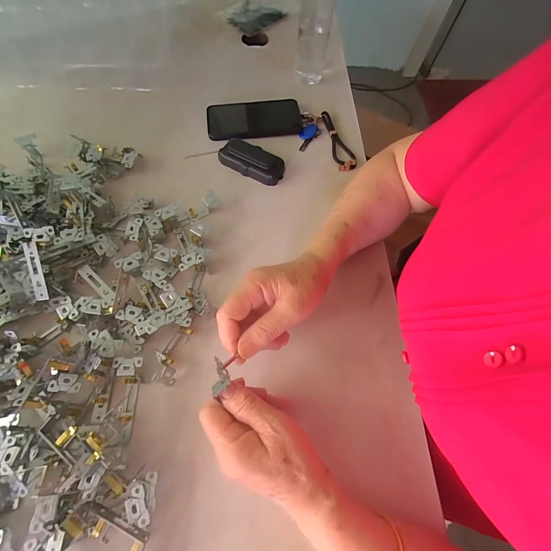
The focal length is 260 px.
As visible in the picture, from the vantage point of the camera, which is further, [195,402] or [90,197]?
[90,197]

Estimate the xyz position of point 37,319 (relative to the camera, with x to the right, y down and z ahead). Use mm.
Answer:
(-299, 56, 332)

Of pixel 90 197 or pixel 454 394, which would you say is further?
pixel 90 197

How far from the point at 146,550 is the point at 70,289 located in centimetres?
30.3

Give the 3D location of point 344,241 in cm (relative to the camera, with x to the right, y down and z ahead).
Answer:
(8.1, -4.0, 31.2)

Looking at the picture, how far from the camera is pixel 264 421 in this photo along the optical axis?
0.745ft

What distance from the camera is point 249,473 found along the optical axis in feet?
0.69

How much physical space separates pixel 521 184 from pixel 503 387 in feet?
0.47

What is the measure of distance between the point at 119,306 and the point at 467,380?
35.5cm

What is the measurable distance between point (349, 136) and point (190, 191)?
0.30 metres

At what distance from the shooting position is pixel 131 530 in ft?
0.80

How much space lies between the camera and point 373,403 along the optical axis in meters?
0.30

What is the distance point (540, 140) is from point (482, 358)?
16.2 centimetres

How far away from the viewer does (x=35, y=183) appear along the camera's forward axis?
0.38m

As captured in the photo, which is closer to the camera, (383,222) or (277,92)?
(383,222)

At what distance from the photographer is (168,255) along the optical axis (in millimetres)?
351

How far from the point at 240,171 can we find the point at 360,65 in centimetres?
196.7

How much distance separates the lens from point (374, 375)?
312 mm

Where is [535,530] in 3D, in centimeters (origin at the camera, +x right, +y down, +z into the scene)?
(16.6, 16.3, 16.9)

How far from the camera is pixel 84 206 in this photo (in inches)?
14.60

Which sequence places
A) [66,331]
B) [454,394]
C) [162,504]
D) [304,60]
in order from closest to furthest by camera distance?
1. [454,394]
2. [162,504]
3. [66,331]
4. [304,60]

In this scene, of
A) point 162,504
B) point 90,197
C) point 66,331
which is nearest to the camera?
point 162,504

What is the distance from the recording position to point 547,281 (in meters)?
0.17
